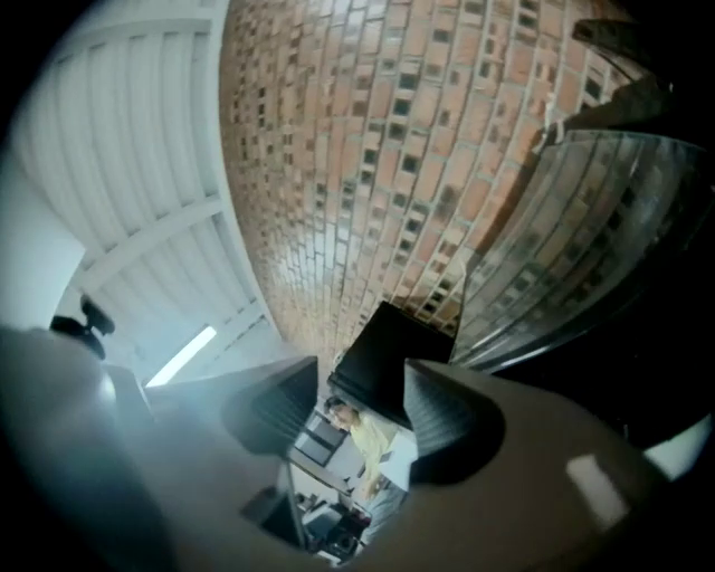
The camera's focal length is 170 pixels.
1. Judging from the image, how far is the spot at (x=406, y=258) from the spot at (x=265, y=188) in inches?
29.9 in
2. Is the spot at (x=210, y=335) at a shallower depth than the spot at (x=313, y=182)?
No
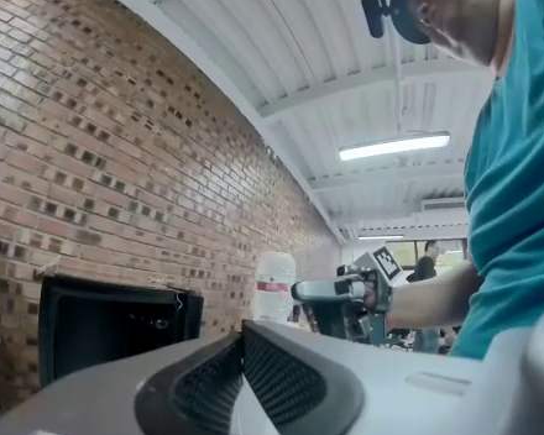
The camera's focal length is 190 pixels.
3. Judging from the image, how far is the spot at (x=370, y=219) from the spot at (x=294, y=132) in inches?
121.1 in
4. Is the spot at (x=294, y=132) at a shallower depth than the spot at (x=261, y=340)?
No
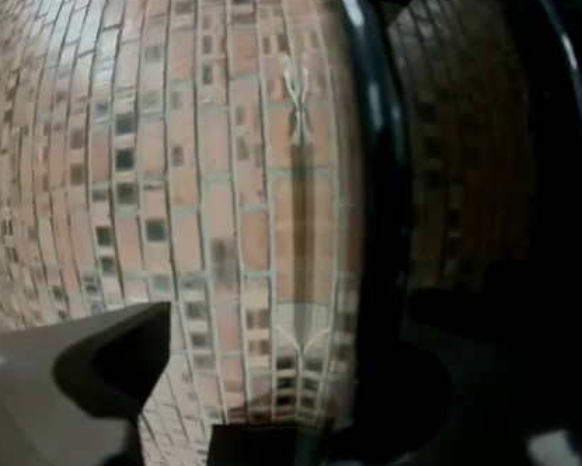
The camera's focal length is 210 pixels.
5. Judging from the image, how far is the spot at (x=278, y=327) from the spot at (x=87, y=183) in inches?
19.0 in
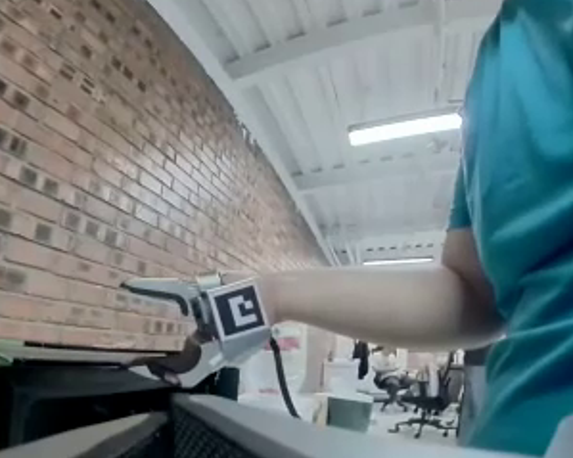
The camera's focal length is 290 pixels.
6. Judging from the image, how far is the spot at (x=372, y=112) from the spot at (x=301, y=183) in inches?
46.8 in
